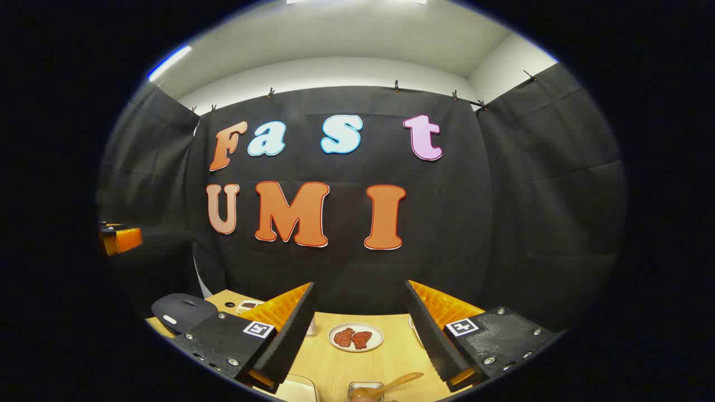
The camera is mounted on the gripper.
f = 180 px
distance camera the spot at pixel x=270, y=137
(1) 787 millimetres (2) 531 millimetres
1
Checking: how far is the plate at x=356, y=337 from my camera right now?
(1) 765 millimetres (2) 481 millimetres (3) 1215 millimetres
2
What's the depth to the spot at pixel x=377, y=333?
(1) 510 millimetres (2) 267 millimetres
1
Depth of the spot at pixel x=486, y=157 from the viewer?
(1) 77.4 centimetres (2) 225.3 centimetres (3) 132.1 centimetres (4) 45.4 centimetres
1
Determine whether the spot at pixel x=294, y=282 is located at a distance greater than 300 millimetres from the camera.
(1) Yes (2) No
1
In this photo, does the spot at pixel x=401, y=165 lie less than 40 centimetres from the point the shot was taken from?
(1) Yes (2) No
2
